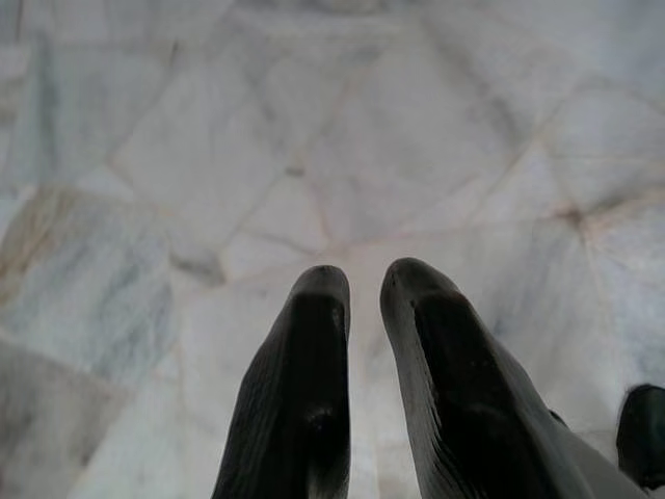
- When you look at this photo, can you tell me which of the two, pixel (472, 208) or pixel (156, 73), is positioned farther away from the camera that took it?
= pixel (156, 73)
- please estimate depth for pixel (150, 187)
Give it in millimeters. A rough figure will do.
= 834
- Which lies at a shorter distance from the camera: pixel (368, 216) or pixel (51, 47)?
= pixel (368, 216)
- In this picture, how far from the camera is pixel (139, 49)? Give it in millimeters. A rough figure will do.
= 889
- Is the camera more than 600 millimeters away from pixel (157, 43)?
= Yes
